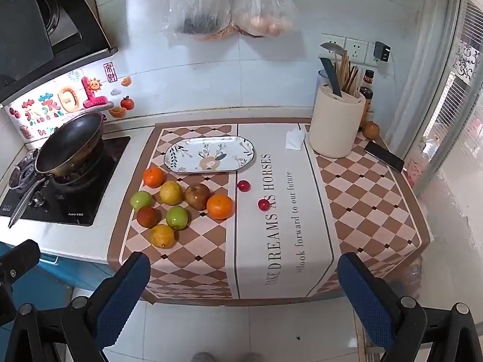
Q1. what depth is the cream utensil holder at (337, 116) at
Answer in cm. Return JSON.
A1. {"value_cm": 56.8}

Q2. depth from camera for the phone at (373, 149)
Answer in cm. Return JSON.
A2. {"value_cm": 69.4}

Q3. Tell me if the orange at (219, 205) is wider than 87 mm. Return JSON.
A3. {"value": false}

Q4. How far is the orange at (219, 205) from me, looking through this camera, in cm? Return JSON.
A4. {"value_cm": 52.6}

